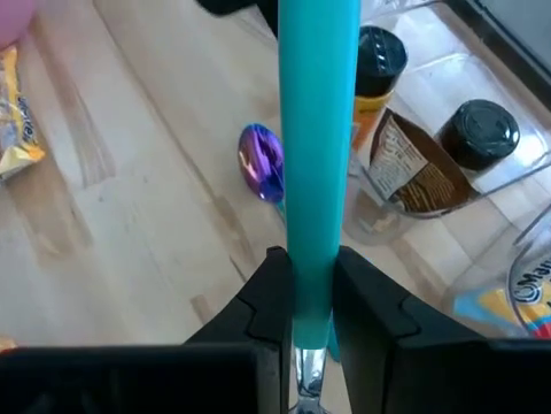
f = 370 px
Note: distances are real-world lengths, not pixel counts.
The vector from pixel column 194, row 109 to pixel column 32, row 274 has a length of 193 millimetres.
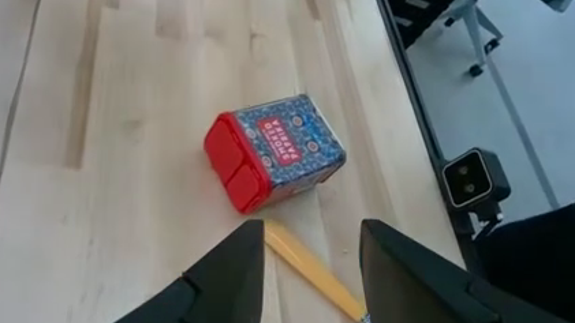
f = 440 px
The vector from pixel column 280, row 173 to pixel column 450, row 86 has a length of 2076 millimetres.
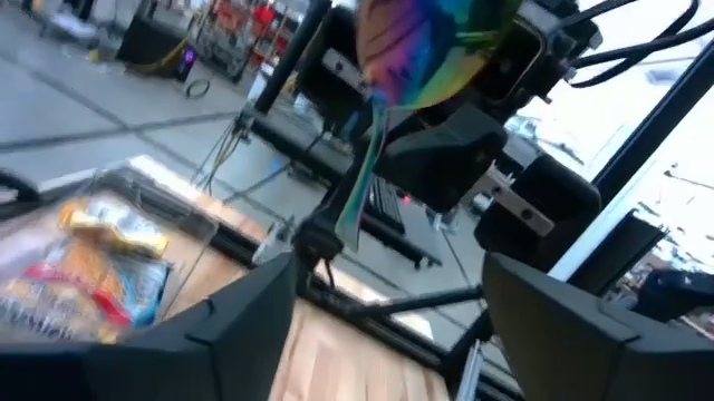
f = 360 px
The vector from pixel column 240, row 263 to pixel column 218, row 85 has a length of 4719 millimetres.
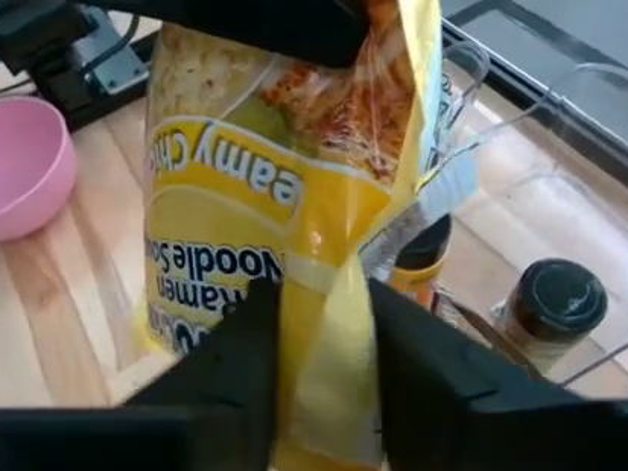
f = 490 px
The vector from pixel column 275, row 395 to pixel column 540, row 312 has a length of 227 millimetres.
